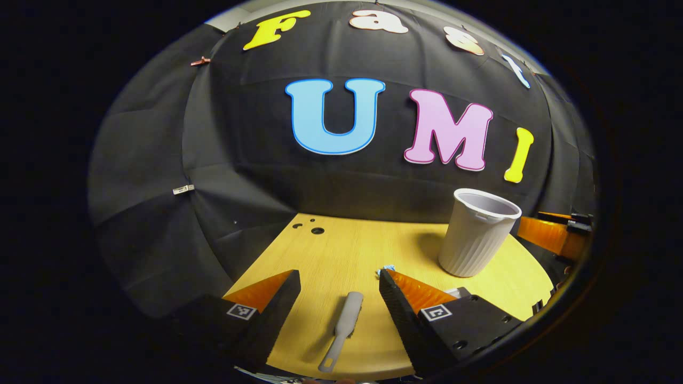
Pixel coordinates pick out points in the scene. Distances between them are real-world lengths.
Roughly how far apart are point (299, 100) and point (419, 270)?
0.769 m

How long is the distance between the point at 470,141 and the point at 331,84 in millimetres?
577

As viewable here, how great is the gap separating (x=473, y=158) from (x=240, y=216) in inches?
41.71

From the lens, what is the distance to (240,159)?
25.97 inches

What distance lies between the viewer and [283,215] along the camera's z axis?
75.2 cm

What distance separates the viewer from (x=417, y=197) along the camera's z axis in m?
0.646

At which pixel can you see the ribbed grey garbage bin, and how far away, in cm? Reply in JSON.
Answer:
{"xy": [476, 234], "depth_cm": 30.7}

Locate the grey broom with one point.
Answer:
[344,328]

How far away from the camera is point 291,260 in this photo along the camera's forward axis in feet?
1.607

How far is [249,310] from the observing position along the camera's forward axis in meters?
0.063

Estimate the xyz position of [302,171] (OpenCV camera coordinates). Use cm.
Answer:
(-15.2, -10.6, 65.8)

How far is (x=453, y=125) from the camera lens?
487mm

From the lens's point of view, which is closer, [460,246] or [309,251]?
[460,246]

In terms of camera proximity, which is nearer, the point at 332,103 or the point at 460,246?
the point at 460,246

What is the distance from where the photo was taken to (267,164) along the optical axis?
0.660 meters

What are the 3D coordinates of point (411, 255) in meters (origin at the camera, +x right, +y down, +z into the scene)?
(0.241, 0.235, 0.517)

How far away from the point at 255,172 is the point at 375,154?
1.687 feet

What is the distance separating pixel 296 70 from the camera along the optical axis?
471mm
